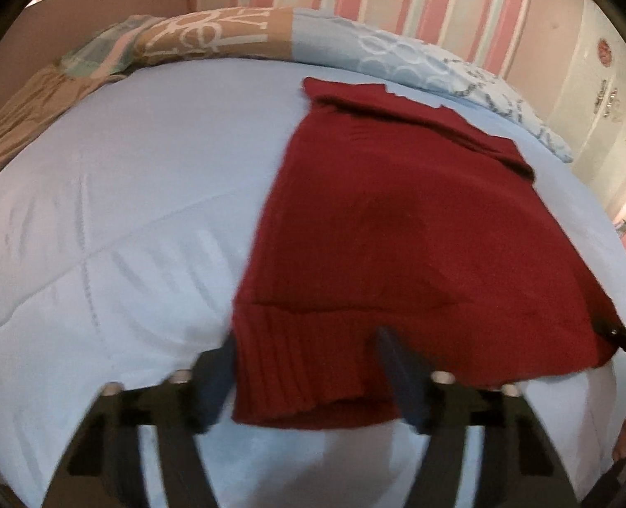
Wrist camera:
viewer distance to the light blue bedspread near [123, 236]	14.5 centimeters.
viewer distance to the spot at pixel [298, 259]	13.7 centimeters.
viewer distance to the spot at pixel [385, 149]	24.7 centimeters.
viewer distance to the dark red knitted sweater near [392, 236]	15.9 centimeters.
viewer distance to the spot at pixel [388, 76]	58.8 centimeters.
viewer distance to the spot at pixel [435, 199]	19.5 centimeters.
